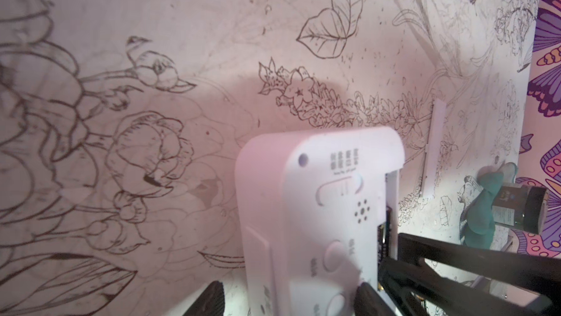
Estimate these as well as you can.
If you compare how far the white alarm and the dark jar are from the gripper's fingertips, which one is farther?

The dark jar

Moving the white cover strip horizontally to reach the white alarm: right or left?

Left

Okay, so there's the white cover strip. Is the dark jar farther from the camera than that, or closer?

Farther

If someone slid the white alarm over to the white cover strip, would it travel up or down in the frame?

Up

